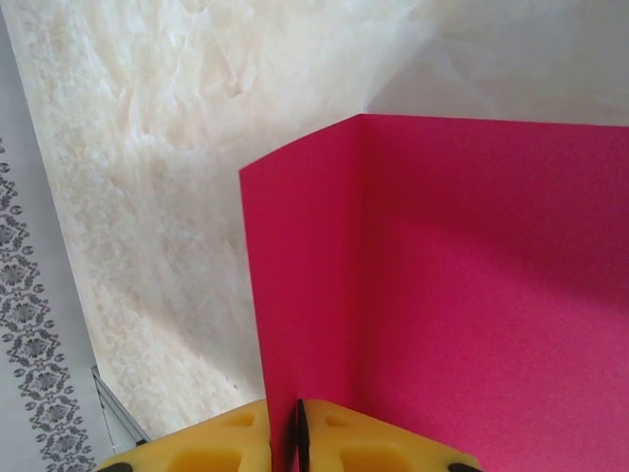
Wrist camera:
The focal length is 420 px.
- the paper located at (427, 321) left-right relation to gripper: right
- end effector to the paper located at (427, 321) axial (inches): 1.6
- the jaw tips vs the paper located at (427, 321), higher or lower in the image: lower
